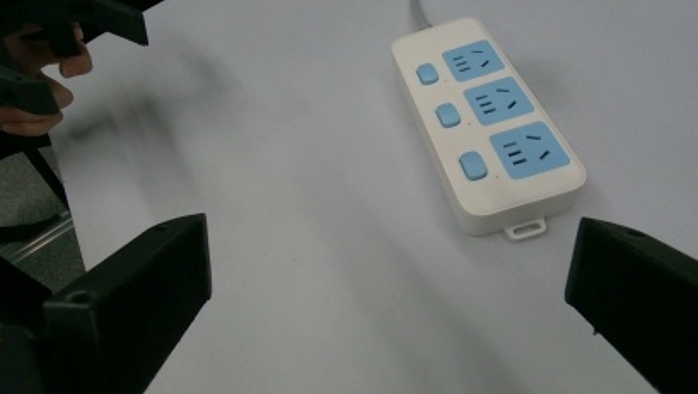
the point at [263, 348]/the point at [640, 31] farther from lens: point at [640, 31]
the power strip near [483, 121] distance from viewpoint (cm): 23.0
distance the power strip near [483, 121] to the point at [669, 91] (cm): 13.1
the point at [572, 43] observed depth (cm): 28.4
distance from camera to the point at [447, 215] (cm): 23.5
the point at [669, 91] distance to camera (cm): 24.3
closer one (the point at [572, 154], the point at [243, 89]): point at [572, 154]
